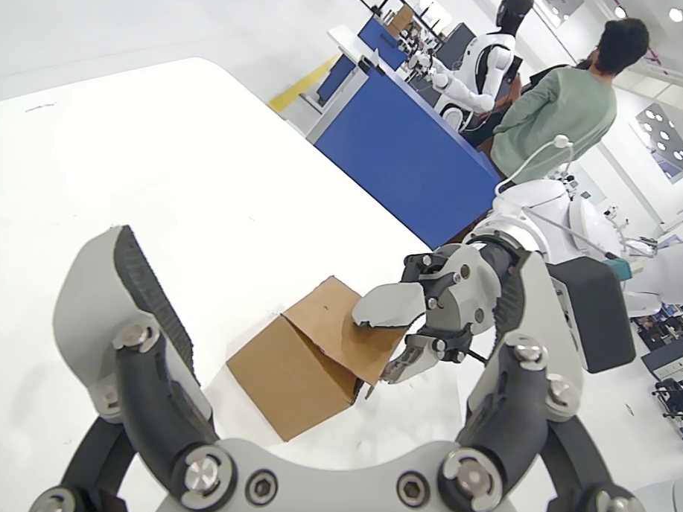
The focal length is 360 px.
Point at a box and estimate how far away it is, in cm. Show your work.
Location: (304, 369)
Edge pixels: (286, 310), (354, 397)
Apparent size = sqrt((354 - 286)^2 + (397 - 310)^2) = 110 px
Actual size: about 7.7 cm
Distance from the camera = focal length * actual size / apparent size = 360 * 7.7 / 110 = 25.2 cm
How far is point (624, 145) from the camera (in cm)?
579.6
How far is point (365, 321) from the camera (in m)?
0.264
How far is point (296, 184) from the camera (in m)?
0.542
